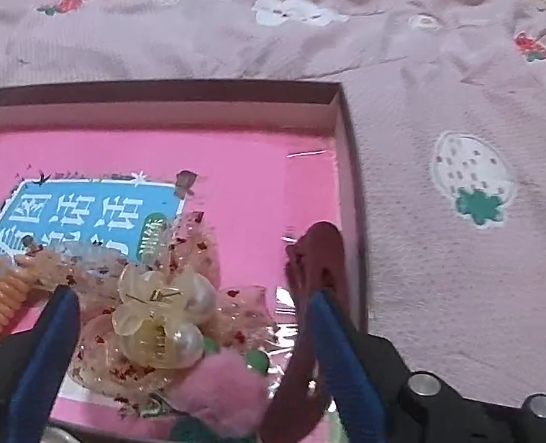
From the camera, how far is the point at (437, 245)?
23.4 centimeters

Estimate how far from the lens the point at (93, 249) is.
19.9 centimeters

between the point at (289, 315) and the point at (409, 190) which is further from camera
the point at (409, 190)

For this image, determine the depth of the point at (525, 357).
19.0 centimeters

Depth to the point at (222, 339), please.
17.9 centimeters

